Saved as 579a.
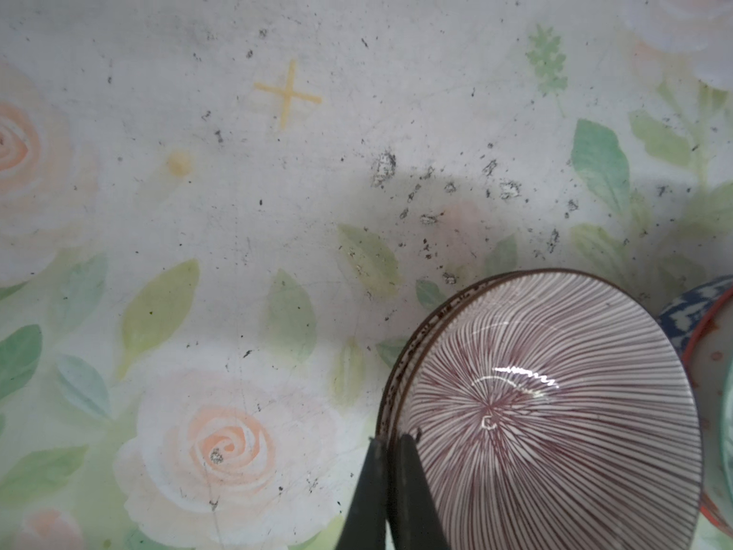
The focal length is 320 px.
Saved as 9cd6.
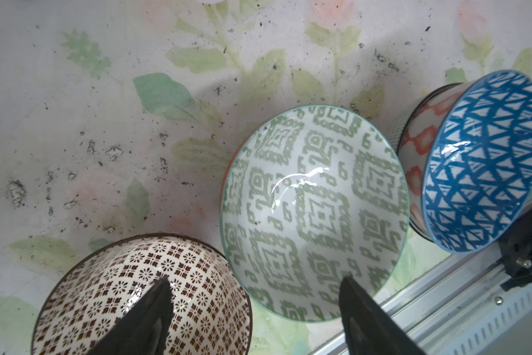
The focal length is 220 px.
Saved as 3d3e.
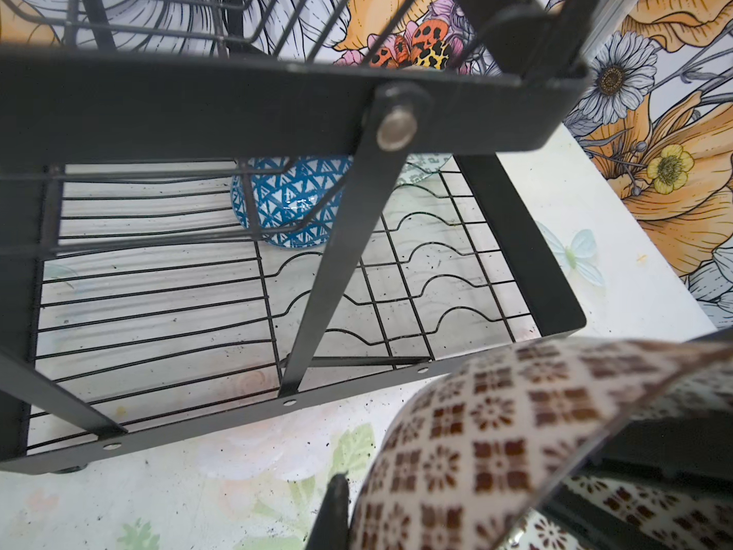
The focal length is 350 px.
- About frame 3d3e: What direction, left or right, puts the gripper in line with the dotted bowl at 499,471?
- Right
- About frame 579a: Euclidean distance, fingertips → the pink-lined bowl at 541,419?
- About 80mm
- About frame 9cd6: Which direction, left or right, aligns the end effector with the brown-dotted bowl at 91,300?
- Left
